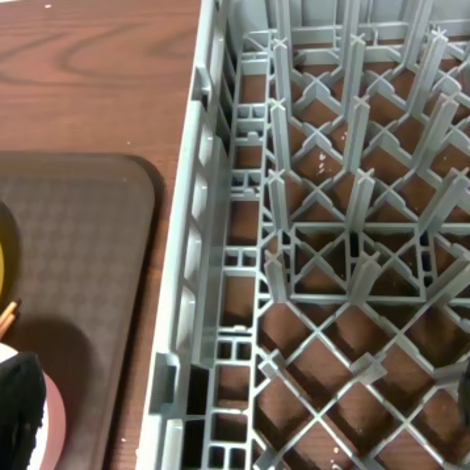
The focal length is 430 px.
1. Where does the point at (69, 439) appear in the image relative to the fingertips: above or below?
below
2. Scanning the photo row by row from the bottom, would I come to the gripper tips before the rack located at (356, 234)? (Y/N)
Y
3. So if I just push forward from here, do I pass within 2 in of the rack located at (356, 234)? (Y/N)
N
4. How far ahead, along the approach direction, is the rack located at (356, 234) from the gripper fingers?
8.4 in
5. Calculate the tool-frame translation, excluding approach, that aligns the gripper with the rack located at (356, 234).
right by 3.2 in / down by 2.4 in
